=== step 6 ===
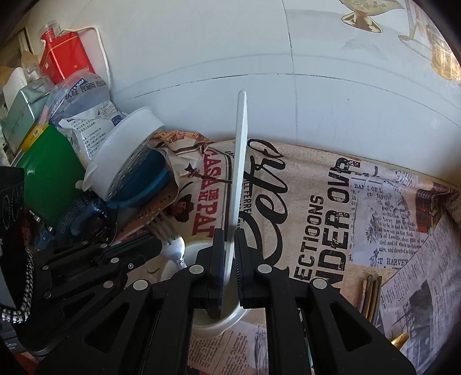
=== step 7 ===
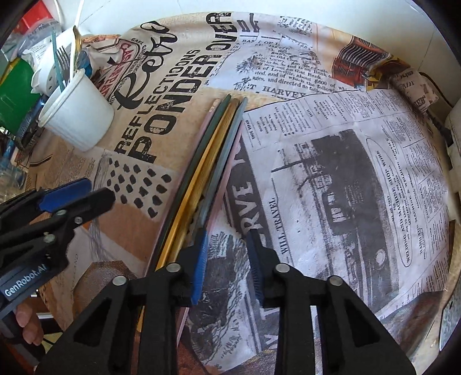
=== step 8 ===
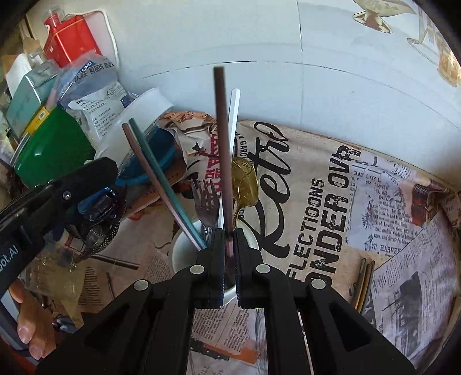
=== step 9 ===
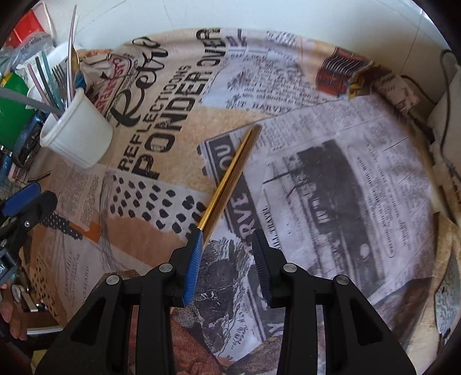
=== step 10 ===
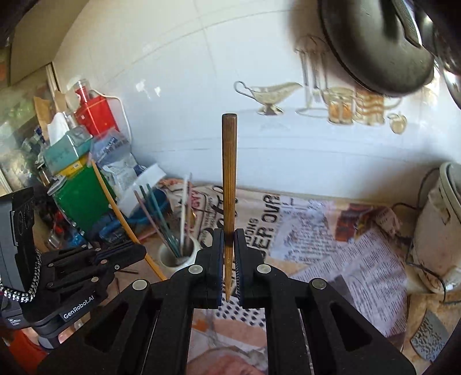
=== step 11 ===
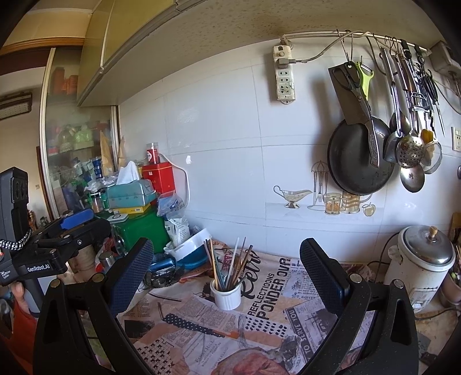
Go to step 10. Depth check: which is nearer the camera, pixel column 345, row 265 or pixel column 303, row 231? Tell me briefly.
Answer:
Should be pixel column 345, row 265.
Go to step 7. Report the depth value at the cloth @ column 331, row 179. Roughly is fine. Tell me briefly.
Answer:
Approximately 125 millimeters.
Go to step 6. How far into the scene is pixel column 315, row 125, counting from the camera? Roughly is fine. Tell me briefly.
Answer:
233 millimeters from the camera.
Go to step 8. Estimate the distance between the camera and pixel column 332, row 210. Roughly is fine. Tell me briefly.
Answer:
240 millimeters, roughly.
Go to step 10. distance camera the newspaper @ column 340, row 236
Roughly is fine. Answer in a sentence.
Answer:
That's 345 millimeters.
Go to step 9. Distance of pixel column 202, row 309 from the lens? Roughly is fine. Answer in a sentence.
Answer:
The depth is 131 millimeters.
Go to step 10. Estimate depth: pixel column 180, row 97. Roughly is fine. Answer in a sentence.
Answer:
That's 374 millimeters.
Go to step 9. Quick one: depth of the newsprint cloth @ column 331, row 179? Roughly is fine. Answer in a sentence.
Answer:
That's 151 millimeters.
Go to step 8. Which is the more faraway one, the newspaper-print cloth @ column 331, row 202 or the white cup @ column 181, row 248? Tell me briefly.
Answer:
Farther: the newspaper-print cloth
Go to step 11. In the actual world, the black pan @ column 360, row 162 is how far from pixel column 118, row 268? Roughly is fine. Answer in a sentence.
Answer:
My estimate is 521 millimeters.
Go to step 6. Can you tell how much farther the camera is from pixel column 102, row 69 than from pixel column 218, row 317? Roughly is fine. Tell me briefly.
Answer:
About 139 millimeters further away.
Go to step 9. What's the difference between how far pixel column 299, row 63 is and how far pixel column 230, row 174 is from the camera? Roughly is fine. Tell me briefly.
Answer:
51 millimeters more distance.
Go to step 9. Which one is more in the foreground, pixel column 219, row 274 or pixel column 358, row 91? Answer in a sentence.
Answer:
It's pixel column 219, row 274.
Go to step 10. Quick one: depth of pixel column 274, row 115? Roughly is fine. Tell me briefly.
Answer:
Depth: 325 millimeters.
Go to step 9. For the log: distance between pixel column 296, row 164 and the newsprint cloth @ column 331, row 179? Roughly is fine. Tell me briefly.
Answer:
38 millimeters
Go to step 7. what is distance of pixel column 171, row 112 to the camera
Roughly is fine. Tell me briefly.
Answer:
Looks like 178 millimeters.
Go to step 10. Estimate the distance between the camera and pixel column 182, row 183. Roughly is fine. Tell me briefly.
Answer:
545 millimeters from the camera.
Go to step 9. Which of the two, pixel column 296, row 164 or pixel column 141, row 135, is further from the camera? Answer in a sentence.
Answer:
My answer is pixel column 141, row 135.
